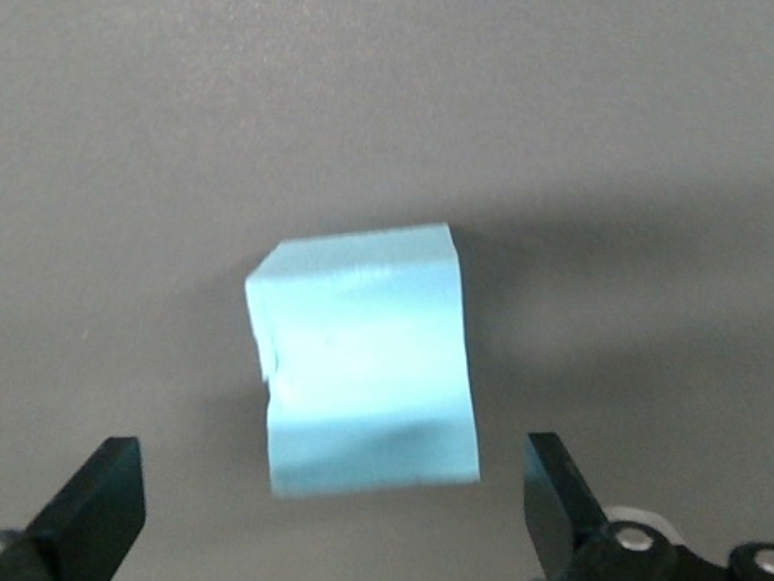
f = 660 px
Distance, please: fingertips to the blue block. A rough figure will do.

approximately 4 centimetres

